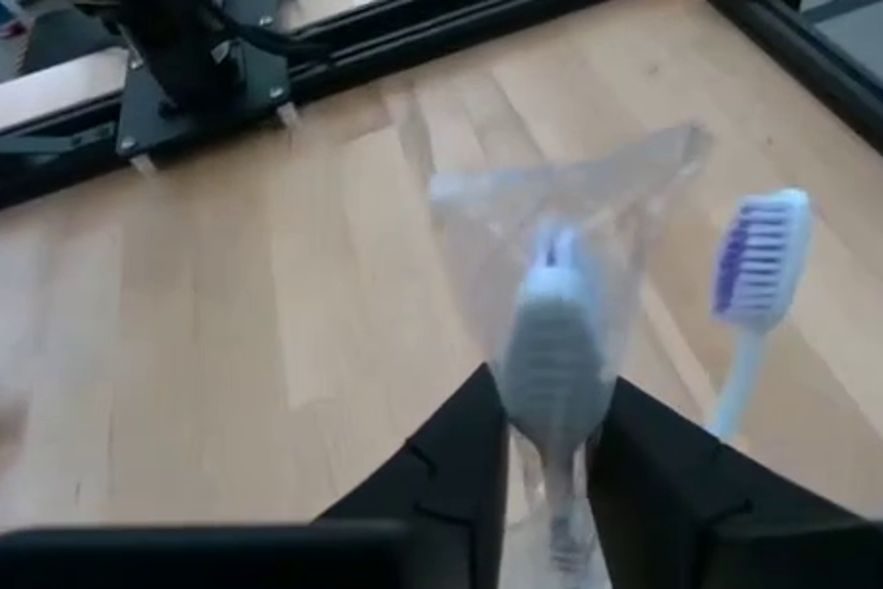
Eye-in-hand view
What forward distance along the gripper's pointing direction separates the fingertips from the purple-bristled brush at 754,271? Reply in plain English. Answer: Moving straight along its axis, the tool tip reaches the level of the purple-bristled brush at 754,271 after 4.2cm.
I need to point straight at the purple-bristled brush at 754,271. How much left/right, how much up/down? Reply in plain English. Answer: Aiming the tool tip at the purple-bristled brush at 754,271 without moving forward requires 5.1cm right and 0.8cm up.
